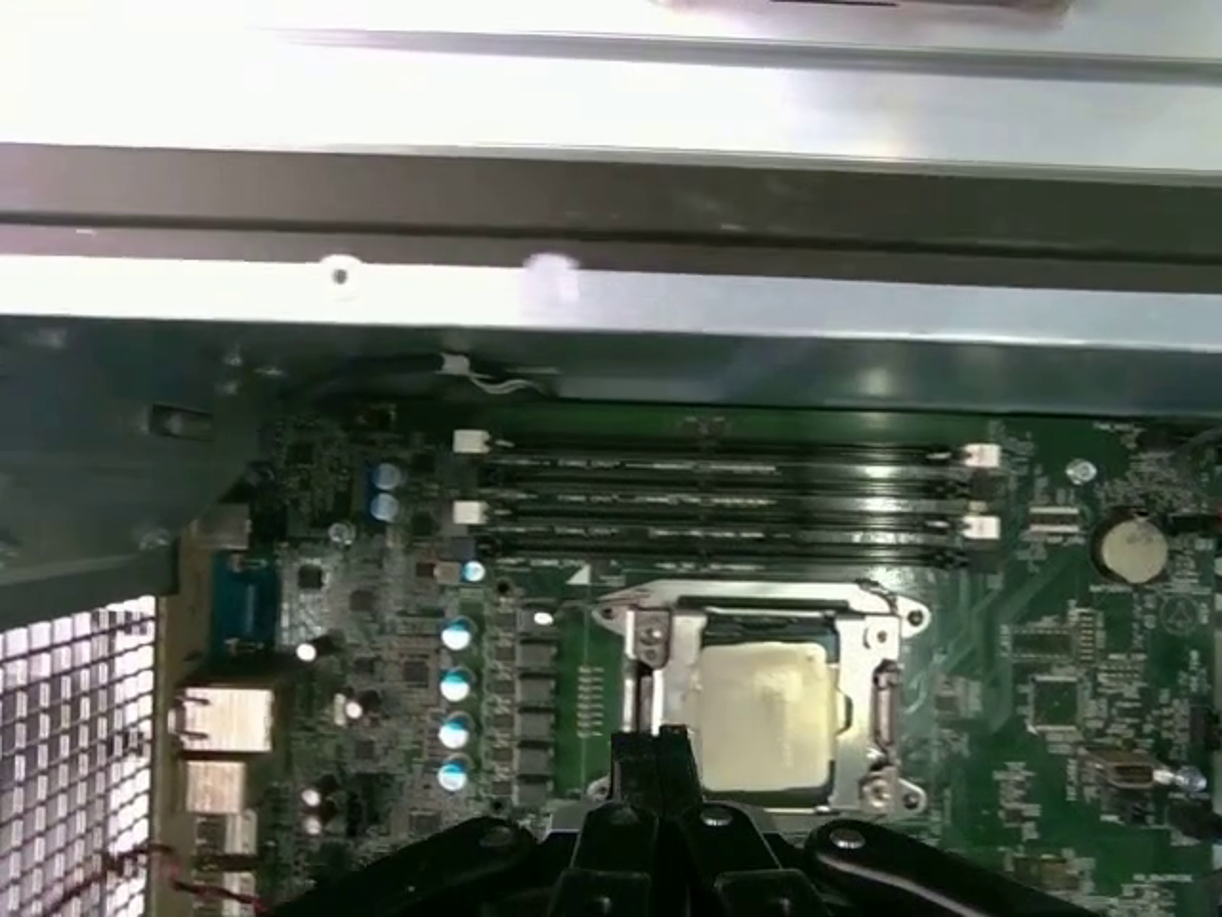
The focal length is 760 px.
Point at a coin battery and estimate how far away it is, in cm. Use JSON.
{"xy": [1131, 553], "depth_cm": 22.8}
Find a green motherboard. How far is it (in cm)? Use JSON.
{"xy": [1032, 690], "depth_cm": 23.2}
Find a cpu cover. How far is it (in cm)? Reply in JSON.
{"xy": [879, 669], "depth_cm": 22.6}
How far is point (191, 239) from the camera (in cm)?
8.3
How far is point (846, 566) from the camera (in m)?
0.230
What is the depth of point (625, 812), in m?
0.113
